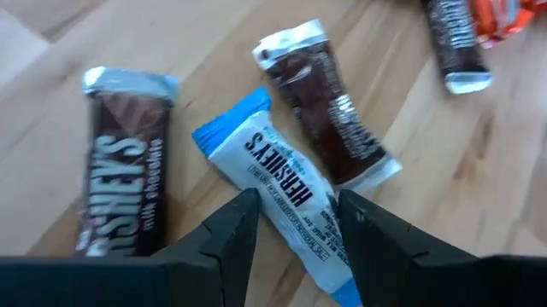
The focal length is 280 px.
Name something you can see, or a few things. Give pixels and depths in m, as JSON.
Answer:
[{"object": "white-blue candy", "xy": [286, 192], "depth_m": 0.104}]

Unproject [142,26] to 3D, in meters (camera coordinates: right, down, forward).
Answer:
(-0.055, -0.054, 0.113)

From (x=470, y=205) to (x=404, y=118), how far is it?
59mm

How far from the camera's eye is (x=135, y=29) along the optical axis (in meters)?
0.112

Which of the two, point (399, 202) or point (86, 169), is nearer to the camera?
point (86, 169)

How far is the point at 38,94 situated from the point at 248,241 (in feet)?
0.304

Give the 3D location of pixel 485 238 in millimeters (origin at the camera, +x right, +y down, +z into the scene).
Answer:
(111, 44, 145)

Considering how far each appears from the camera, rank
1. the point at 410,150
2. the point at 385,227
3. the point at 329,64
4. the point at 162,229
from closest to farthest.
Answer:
the point at 385,227 → the point at 162,229 → the point at 329,64 → the point at 410,150

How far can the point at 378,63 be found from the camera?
14.3 cm

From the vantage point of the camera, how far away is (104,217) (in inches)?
3.44

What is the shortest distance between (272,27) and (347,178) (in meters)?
0.078

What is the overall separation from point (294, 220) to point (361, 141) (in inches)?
1.72

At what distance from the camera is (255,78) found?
0.123 meters

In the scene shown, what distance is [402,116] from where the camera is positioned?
0.142m

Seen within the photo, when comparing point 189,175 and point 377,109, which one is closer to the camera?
point 189,175

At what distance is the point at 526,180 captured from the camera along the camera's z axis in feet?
0.524

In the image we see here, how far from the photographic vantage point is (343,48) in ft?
0.455

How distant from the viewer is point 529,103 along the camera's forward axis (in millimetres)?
171
